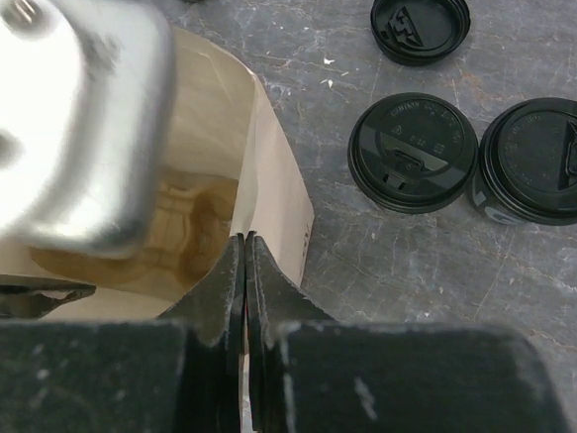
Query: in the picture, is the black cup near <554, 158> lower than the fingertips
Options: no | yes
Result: no
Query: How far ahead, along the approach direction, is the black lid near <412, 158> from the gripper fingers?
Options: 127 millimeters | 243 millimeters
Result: 127 millimeters
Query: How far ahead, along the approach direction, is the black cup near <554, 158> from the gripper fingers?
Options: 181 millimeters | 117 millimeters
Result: 117 millimeters
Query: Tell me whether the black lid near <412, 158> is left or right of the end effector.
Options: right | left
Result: right
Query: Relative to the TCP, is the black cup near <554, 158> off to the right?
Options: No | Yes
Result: Yes
